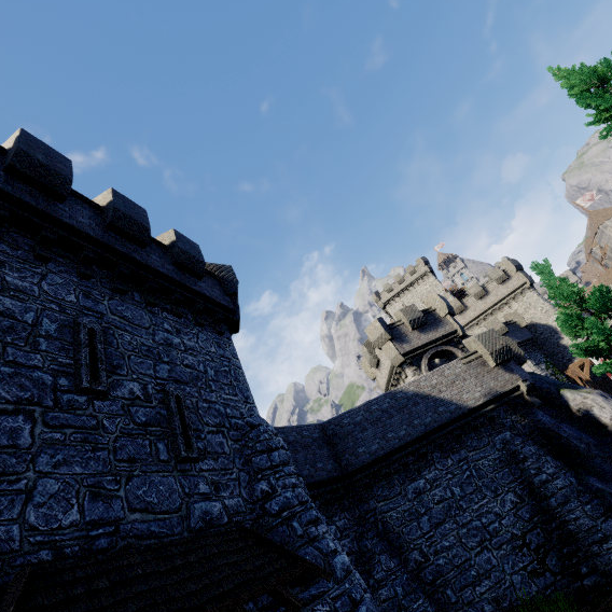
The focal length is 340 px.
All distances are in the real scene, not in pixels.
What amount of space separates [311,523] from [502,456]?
11.4 metres

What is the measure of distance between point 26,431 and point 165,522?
2935 mm

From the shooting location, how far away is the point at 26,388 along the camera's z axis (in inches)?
246

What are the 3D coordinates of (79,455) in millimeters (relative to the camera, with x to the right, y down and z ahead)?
(-3984, 2632, 6208)

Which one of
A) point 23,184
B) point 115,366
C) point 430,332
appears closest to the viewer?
point 115,366

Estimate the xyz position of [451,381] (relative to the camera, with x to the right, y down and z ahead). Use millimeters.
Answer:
(7635, 3961, 17742)

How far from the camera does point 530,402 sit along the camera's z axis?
1702cm

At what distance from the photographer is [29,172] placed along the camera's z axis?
896 cm

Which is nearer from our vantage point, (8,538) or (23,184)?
(8,538)

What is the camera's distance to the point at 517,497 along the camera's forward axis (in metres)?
14.8

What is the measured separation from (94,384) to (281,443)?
5967mm

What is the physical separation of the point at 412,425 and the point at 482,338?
20.7ft

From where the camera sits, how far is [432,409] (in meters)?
16.9

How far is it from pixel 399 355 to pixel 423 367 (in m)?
1.83

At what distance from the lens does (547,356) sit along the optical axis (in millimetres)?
36033

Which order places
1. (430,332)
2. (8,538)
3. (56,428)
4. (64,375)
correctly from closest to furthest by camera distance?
(8,538), (56,428), (64,375), (430,332)

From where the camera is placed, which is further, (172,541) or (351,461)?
(351,461)

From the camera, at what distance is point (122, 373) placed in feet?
26.8

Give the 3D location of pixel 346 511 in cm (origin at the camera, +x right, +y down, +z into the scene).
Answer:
(173, 863, 1447)

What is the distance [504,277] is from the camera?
40479 mm

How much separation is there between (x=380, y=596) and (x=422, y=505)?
3.87m

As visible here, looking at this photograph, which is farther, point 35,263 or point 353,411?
point 353,411

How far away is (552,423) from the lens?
52.4 ft
